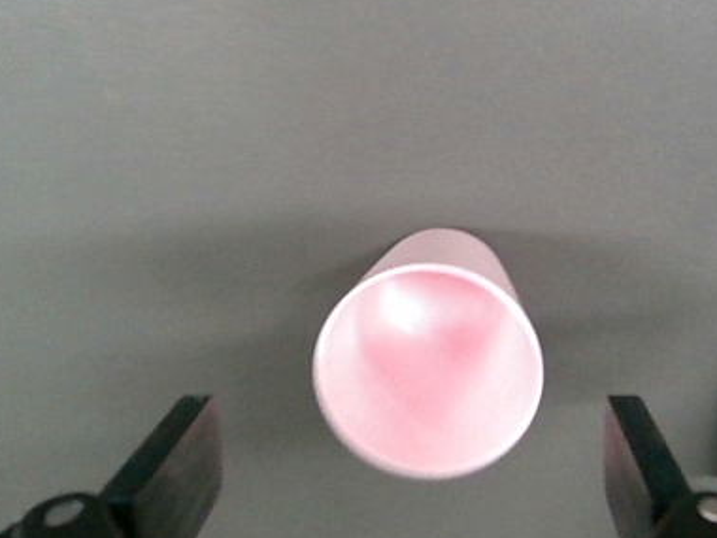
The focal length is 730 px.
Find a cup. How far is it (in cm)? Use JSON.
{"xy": [453, 338], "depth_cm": 31.4}
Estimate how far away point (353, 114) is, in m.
0.308
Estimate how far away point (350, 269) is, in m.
0.319
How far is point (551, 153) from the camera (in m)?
0.308
